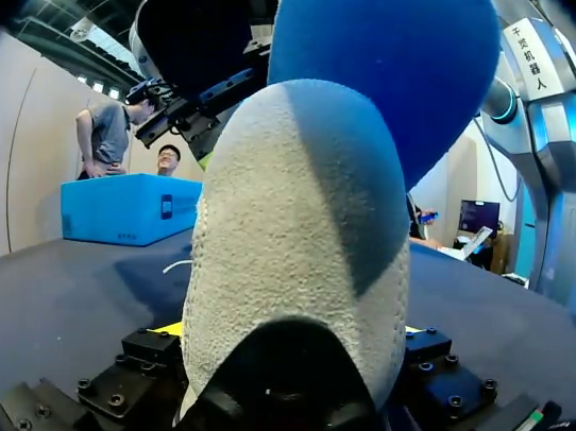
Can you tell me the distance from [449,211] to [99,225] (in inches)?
112.68

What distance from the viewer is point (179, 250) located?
368 millimetres

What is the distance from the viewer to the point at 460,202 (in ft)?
6.992

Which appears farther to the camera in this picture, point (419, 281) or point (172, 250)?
point (172, 250)

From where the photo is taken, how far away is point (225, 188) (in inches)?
2.36

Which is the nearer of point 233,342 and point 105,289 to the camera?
point 233,342

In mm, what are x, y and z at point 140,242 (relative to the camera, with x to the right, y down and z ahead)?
(-283, 47, 364)

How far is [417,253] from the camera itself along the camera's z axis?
42.1cm

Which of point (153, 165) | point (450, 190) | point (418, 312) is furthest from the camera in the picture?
point (153, 165)

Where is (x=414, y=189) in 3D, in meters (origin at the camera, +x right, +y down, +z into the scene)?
(1.311, -0.291, 2.058)

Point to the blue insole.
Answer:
(396, 69)

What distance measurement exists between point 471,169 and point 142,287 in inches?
127.76

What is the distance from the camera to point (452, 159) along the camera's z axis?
6.789ft

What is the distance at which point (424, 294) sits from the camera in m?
0.213

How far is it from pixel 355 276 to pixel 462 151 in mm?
3083

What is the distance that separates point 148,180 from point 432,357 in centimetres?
46.8

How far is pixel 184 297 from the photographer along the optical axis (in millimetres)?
192

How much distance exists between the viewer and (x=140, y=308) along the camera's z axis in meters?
0.157
